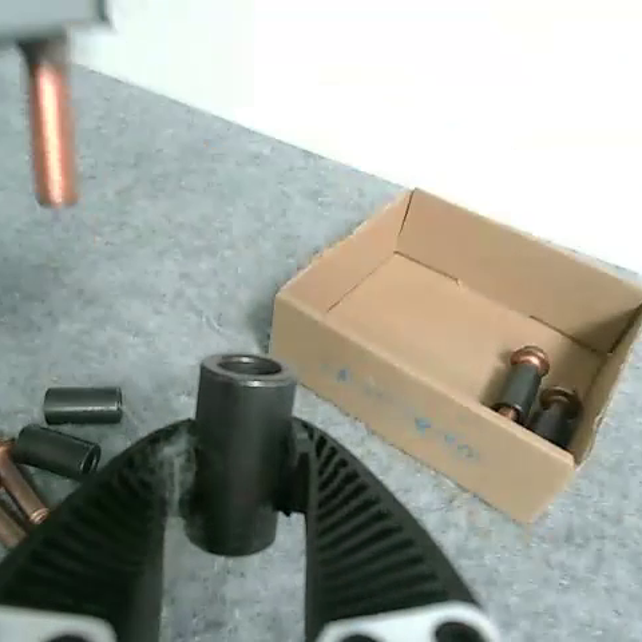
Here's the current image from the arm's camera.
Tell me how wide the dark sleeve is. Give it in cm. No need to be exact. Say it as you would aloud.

two centimetres

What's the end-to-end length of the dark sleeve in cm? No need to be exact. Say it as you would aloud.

four centimetres

